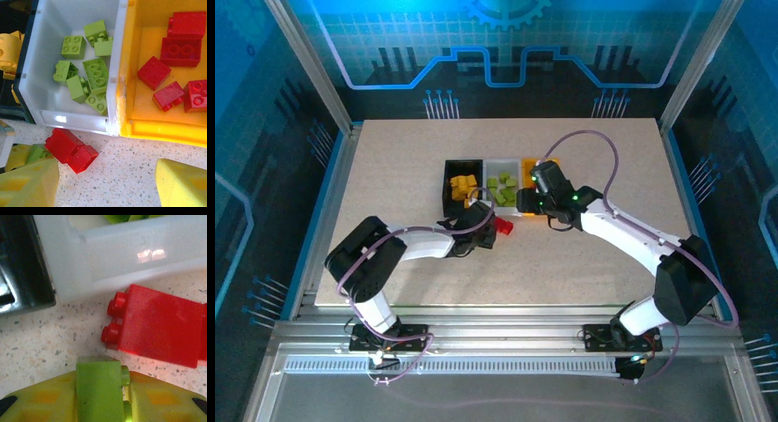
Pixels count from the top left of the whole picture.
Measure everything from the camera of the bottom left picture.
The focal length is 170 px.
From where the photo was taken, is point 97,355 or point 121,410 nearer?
point 121,410

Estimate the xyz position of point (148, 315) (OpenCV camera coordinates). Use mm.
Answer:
(20, -1, 77)

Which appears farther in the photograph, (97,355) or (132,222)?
(97,355)

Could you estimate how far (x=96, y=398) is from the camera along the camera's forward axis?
0.069 metres

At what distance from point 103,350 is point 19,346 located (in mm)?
49

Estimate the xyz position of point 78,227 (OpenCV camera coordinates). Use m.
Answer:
(-0.016, -0.059, 0.108)

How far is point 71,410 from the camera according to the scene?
0.066 meters

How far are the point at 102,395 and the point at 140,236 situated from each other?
0.222 feet

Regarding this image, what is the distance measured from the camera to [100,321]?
0.105m

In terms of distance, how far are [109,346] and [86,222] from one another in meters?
0.081

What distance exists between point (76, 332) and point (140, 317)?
0.043 metres

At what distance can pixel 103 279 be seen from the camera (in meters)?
0.072

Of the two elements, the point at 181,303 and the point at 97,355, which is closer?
the point at 181,303

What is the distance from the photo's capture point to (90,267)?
6.7 cm

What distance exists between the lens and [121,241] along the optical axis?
6.7 cm

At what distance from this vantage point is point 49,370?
0.096m

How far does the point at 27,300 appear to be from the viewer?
0.067 metres
